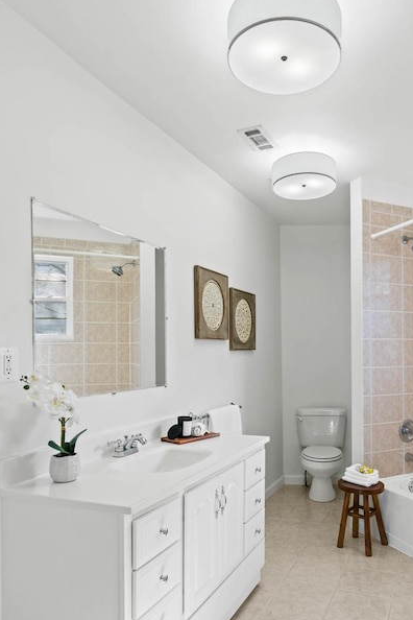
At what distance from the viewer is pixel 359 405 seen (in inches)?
131

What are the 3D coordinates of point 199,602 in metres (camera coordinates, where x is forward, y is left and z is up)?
(1.89, 0.03, -1.17)

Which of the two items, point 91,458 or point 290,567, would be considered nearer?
point 91,458

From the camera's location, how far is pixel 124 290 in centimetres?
238

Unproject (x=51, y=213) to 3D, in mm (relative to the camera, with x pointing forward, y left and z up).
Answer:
(1987, 586, 364)

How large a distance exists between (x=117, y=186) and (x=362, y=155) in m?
1.59

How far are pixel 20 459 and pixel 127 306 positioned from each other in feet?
2.94

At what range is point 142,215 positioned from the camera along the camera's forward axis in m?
2.53

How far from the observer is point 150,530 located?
158 cm

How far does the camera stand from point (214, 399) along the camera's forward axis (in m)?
3.17

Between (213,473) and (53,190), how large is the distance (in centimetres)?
130

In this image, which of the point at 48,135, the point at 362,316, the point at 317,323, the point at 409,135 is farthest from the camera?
the point at 317,323

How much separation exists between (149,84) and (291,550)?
275 cm

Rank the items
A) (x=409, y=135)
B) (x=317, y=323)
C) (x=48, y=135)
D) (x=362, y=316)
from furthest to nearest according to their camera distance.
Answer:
(x=317, y=323) → (x=362, y=316) → (x=409, y=135) → (x=48, y=135)

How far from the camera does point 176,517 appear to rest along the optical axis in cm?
174

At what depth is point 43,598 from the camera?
5.18 ft

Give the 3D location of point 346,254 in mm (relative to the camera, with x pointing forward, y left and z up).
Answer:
(4582, -1344, 524)

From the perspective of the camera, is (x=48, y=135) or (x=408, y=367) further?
(x=408, y=367)

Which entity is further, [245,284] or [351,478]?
[245,284]

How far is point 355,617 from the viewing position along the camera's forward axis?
2.16m

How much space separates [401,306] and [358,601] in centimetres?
203

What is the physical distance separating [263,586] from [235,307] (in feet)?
6.01

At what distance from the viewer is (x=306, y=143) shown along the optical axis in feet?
9.52
